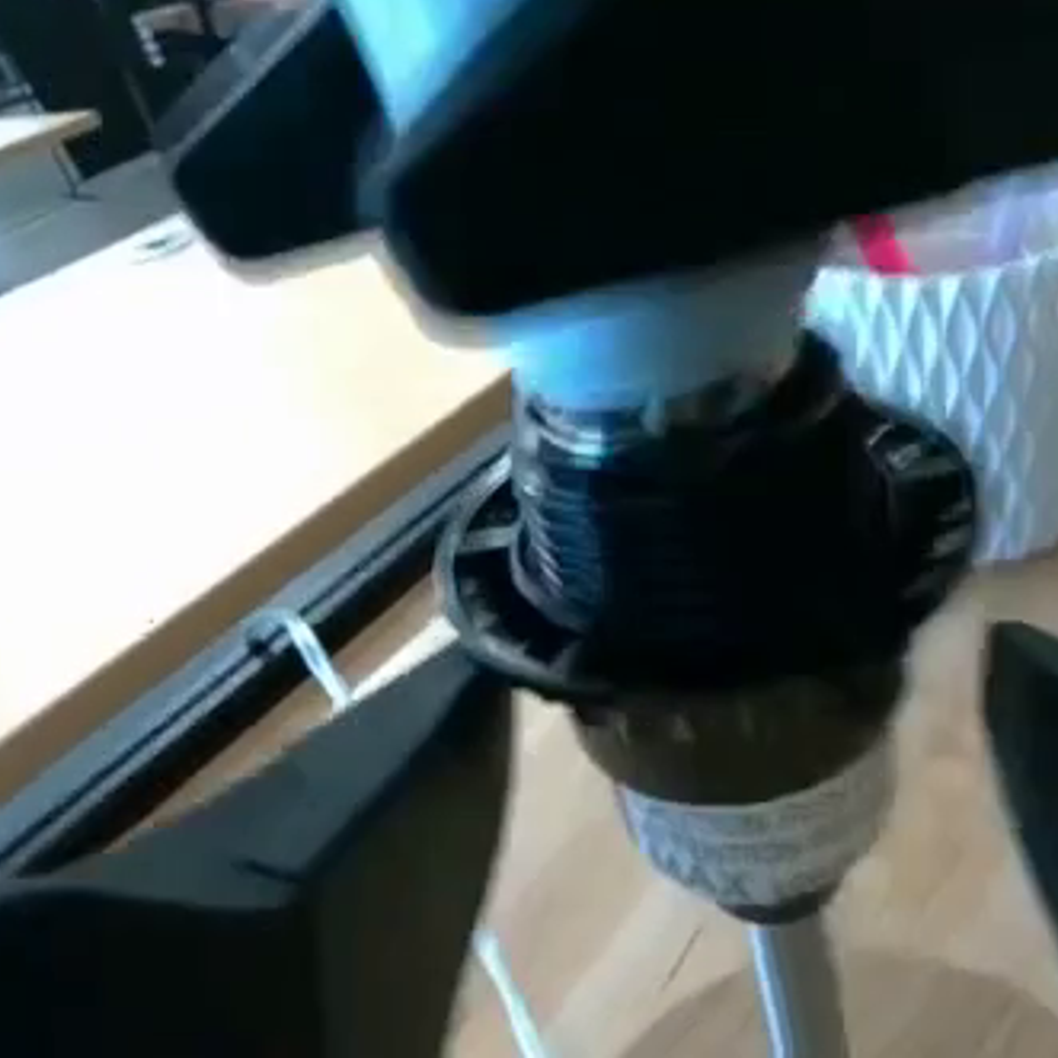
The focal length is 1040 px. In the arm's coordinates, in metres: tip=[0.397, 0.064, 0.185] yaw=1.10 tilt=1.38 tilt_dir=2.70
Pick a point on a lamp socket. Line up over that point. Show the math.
Lamp socket: at (711, 532)
Going straight down, the gripper lands at: (767, 671)
Error right in the picture ≈ -0.002 m
Error up in the picture ≈ -0.008 m (as if seen from straight overhead; perspective puts the point's pixel above the landing spot)
Picture right, in the arm's axes = (cos(yaw), sin(yaw)) = (cos(1.10), sin(1.10)) = (0.454, 0.891)
Picture up, in the arm's axes = (-sin(yaw), cos(yaw)) = (-0.891, 0.454)
Move = error right * picture right + error up * picture up = -0.002 * (0.454, 0.891) + (-0.008) * (-0.891, 0.454) = (0.006, -0.005) m
New position = tip + move = (0.397, 0.064) + (0.006, -0.005) = (0.403, 0.059) m
Distance to move = sqrt(0.006^2 + (-0.005)^2) = 0.008 m
Lined up before the move (within 0.02 m)? 0.008 < 0.02, so yes
